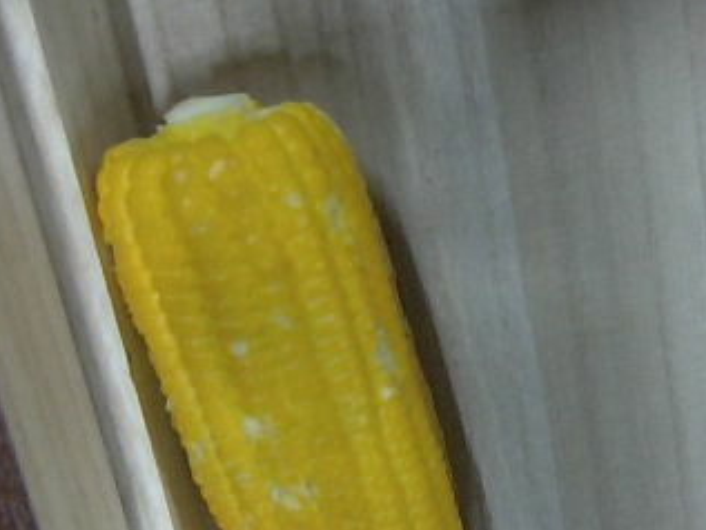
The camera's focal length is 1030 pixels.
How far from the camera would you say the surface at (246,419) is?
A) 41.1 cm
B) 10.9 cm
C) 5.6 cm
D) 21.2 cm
D)

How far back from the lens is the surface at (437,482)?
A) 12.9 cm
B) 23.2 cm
B)

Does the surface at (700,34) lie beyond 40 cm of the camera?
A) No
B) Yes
A)

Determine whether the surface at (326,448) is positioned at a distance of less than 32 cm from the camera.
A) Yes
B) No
A)

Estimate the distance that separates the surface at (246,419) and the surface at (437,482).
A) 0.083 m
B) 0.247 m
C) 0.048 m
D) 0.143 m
C)

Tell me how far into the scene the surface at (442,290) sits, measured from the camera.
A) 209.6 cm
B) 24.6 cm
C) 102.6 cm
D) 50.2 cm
B)

